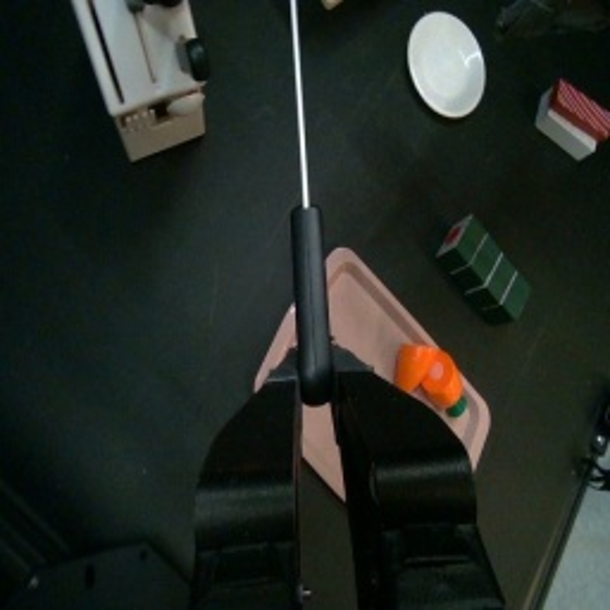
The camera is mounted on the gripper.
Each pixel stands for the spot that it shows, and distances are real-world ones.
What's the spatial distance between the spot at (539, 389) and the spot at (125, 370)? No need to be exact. approximately 396 mm
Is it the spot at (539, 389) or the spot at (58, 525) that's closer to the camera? the spot at (58, 525)
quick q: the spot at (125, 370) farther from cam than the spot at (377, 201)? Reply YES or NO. NO
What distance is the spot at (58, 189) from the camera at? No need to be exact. approximately 322 mm
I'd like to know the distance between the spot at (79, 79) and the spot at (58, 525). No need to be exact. approximately 289 mm
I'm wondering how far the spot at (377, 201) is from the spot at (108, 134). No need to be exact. approximately 254 mm
